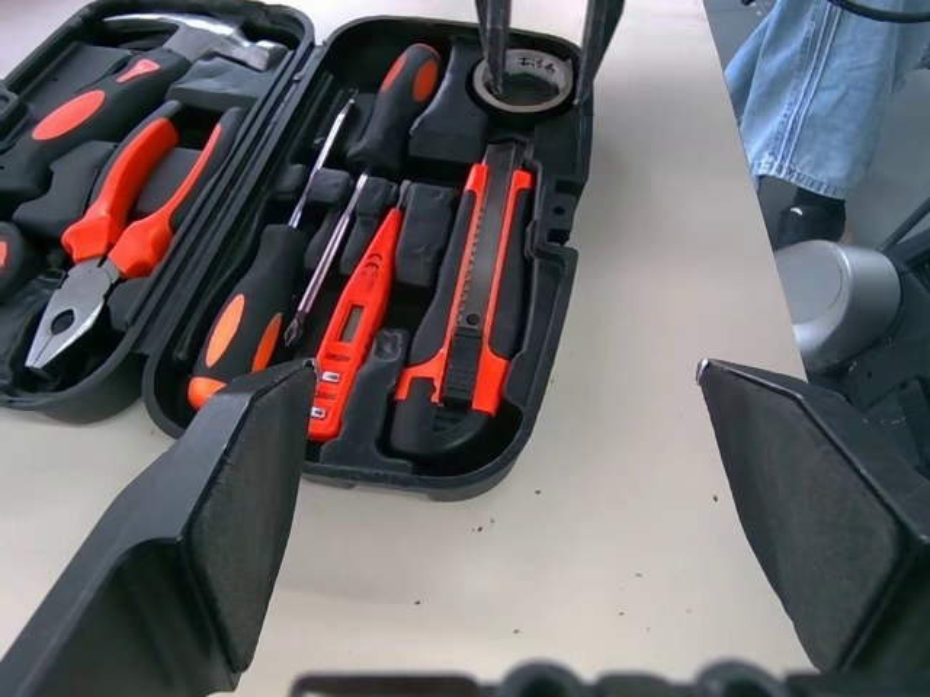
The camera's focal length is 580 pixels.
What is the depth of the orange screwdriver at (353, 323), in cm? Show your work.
True span ≈ 1.8 cm
Endpoints: (331, 315), (375, 332)
Apparent span = √((375 - 331)² + (332 - 315)²) = 47 px
Distance from the camera = focal length · true span / apparent span = 580 · 1.8 / 47 = 22.2 cm
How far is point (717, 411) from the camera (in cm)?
9.7
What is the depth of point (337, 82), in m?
0.298
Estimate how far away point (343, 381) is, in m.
0.206
